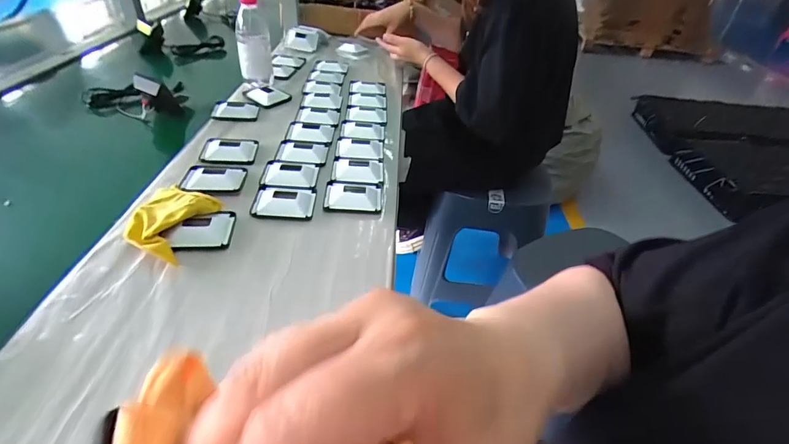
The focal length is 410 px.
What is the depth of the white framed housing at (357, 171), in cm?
61.6
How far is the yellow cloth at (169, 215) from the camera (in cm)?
47.5
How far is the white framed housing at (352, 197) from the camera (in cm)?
56.8
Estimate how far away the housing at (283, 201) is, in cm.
53.9
